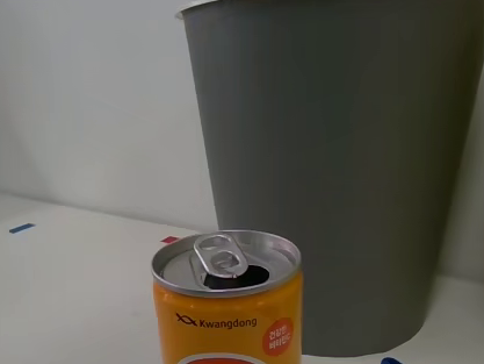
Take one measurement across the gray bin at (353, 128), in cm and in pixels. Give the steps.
Real size: about 16.1 cm
Opposite edges: (213, 187), (461, 151)
Size in the image = sqrt((461 - 213)^2 + (187 - 151)^2) = 251 px
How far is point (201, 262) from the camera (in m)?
0.162
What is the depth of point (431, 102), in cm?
24.6
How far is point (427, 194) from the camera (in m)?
0.275
